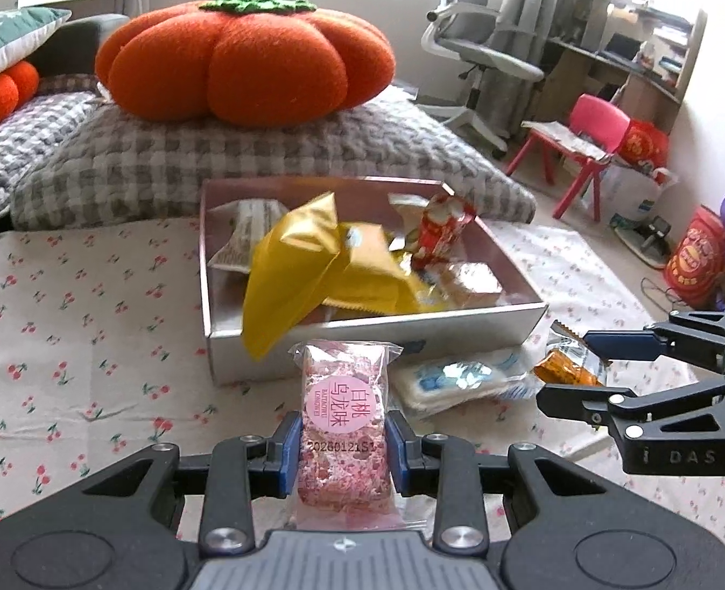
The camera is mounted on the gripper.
In terms of distance to the camera, which is greater: pixel 382,21 or pixel 616,160?
Options: pixel 382,21 | pixel 616,160
pixel 382,21
what is distance of pixel 216,485 to the camera
Options: 21 mm | 134 mm | 39 mm | 73 mm
73 mm
Pixel 198,481 or pixel 115,110: which one is farther away from the camera?
Options: pixel 198,481 | pixel 115,110
pixel 115,110
